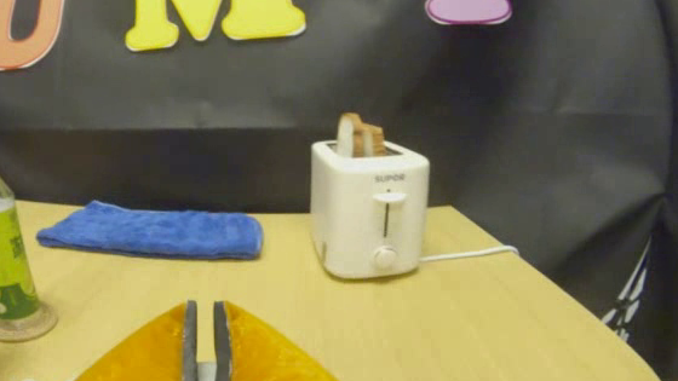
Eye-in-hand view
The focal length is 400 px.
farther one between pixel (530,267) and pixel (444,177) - Pixel (444,177).
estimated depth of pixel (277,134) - 71.0 centimetres.
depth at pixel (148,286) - 44.5 centimetres.
